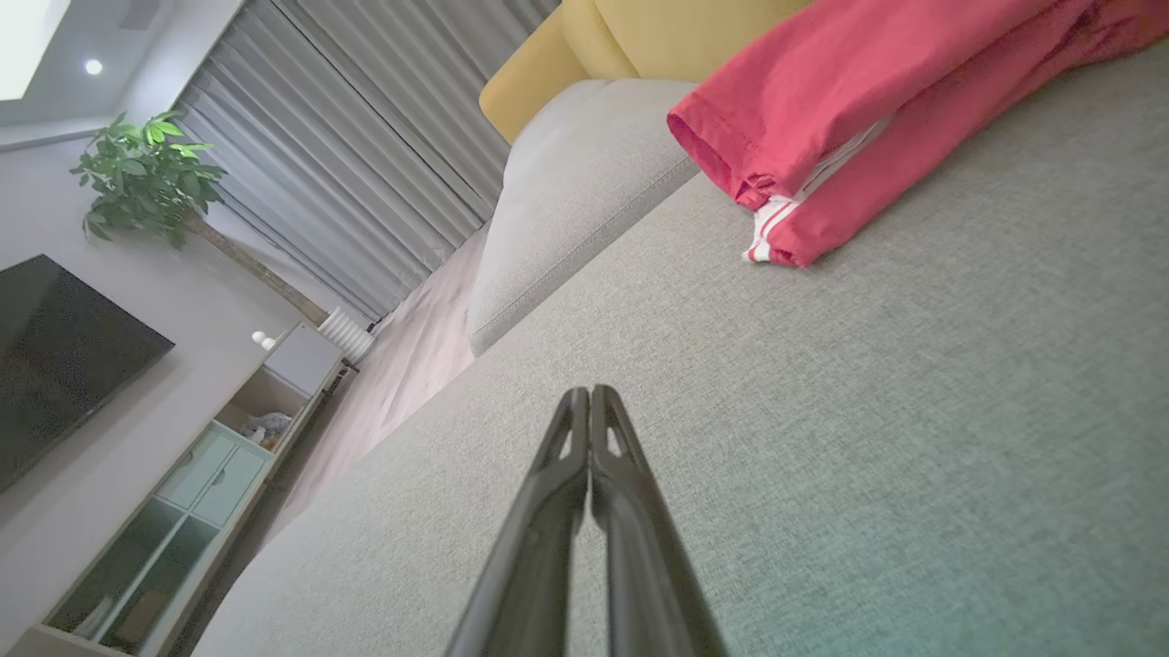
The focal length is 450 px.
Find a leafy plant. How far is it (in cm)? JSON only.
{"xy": [145, 172], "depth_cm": 244.4}
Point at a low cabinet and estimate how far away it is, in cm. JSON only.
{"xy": [210, 474], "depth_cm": 190.9}
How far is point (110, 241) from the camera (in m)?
2.427
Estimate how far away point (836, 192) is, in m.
0.201
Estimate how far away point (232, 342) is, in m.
2.708
